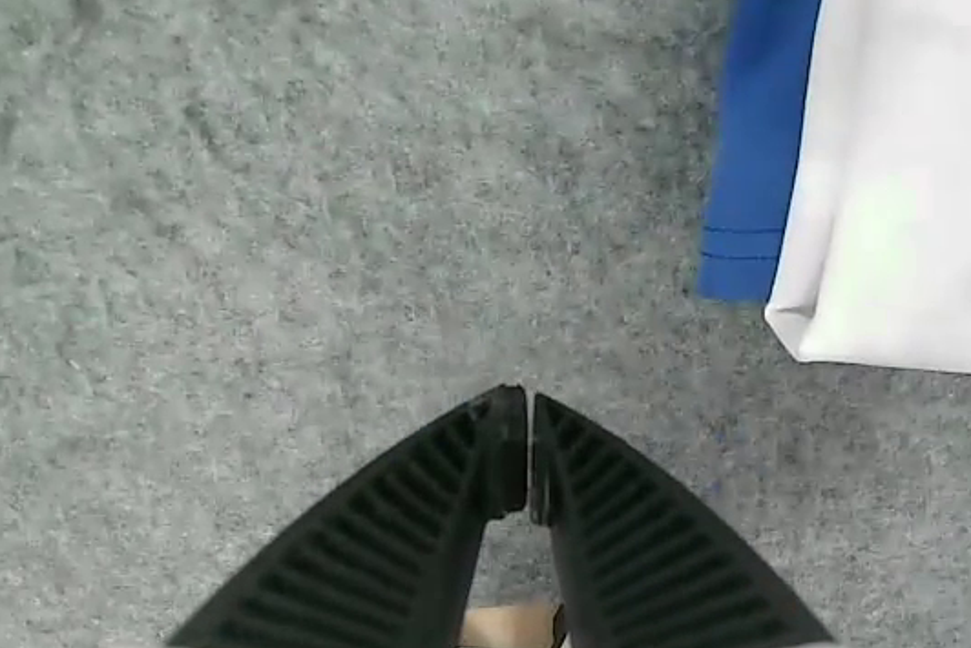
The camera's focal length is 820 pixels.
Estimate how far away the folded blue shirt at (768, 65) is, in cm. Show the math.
Physical size ≈ 1.9 cm
Edges: (727, 57), (810, 73)
Size in the image = sqrt((810 - 727)^2 + (73 - 57)^2) = 85 px
Depth = focal length * physical size / size in the image = 820 * 1.9 / 85 = 18.3 cm
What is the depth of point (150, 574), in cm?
26.9
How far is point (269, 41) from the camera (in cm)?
20.6
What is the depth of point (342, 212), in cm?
22.2
